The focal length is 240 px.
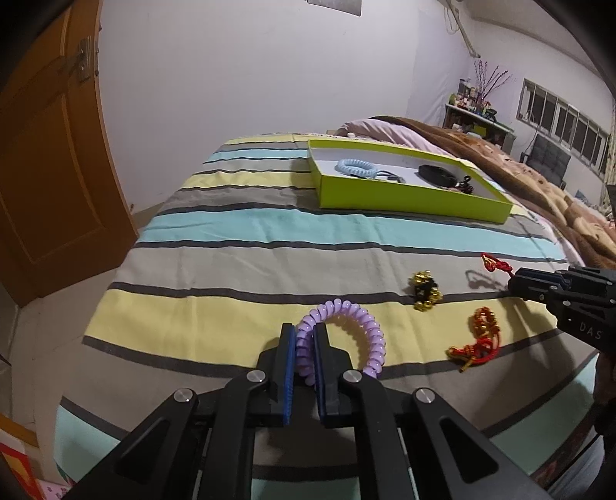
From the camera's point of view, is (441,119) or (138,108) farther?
(441,119)

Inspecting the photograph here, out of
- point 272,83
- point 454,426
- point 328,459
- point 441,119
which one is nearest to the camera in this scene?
point 454,426

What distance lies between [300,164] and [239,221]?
0.527ft

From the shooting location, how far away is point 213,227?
19.7cm

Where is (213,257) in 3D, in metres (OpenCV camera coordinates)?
(-0.071, -0.009, 0.172)

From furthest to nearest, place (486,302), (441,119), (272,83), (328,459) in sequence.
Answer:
1. (441,119)
2. (272,83)
3. (486,302)
4. (328,459)

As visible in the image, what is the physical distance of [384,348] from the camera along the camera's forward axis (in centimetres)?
12.1

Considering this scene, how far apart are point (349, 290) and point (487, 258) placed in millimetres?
140

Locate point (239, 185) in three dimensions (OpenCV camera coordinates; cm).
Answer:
(-7.7, -9.6, 25.6)

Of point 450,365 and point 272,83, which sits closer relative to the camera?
point 450,365

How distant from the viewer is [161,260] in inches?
6.57

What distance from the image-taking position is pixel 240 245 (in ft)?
0.599

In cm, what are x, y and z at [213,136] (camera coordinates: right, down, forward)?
(-48.1, -68.3, 102.1)

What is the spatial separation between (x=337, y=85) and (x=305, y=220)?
1444 mm

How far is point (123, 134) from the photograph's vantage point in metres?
0.738

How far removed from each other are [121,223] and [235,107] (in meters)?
0.790

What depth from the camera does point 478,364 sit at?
11.4 centimetres

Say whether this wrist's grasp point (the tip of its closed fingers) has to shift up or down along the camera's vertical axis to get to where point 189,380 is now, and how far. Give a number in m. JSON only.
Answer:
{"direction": "down", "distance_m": 0.025}

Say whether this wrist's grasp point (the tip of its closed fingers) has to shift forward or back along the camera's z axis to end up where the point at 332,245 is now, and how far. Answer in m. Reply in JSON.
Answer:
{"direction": "forward", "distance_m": 0.057}

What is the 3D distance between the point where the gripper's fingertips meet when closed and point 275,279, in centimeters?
4.4

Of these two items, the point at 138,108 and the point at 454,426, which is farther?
the point at 138,108

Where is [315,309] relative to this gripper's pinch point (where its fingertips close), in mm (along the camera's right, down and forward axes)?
(6, -11, 5)

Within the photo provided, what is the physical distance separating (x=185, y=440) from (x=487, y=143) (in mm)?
1890

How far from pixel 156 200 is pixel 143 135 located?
0.372 m

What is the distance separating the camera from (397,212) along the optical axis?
9.09 inches

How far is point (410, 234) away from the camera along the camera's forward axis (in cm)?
20.6

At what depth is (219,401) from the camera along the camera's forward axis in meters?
0.062
